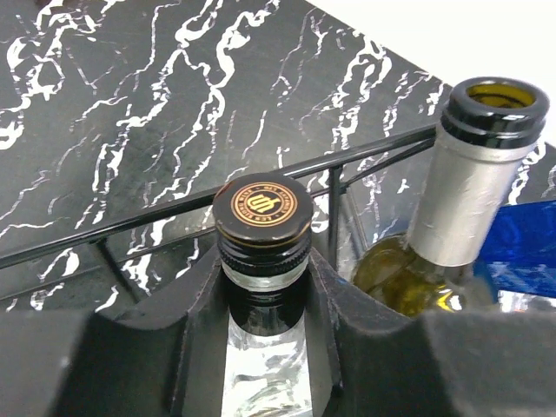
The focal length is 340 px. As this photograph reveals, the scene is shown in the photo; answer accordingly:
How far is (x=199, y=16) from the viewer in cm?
33.0

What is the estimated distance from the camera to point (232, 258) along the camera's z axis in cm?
9.4

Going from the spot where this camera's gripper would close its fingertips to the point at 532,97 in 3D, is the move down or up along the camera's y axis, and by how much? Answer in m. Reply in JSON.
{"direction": "up", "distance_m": 0.052}

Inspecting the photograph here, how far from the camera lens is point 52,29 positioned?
1.001 ft

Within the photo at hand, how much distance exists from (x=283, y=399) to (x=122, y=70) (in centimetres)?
32.5

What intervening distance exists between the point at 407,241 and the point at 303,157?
20.0cm

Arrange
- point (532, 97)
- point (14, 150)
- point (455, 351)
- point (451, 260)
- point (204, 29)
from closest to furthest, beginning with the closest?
point (455, 351)
point (532, 97)
point (451, 260)
point (14, 150)
point (204, 29)

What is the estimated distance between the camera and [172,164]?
1.025 feet

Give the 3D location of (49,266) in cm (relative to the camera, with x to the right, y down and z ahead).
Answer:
(-18.9, 4.7, 28.6)

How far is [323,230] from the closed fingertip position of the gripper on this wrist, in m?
0.189

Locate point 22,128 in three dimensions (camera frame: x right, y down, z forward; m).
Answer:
(-0.217, -0.073, 0.293)

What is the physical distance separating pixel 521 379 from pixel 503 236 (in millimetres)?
308

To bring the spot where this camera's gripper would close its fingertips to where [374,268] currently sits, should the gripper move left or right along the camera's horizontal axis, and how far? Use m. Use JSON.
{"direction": "right", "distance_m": 0.053}

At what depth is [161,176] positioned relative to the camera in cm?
31.0

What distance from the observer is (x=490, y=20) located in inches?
11.82

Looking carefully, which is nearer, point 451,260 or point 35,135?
point 451,260

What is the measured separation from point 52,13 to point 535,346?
0.404 metres

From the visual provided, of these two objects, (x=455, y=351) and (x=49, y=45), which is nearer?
(x=455, y=351)

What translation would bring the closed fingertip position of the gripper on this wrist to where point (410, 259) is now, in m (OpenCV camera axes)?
(0.063, 0.003, 0.001)

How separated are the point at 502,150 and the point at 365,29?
315mm

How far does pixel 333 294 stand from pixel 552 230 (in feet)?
0.801

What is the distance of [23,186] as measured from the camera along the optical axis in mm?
289

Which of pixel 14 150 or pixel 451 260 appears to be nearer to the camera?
pixel 451 260

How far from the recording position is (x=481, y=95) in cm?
10.5

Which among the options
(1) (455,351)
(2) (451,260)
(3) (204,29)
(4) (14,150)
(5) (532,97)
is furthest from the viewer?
(3) (204,29)

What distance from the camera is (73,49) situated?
307 mm

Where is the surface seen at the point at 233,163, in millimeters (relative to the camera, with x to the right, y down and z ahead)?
(-36, -45, 323)
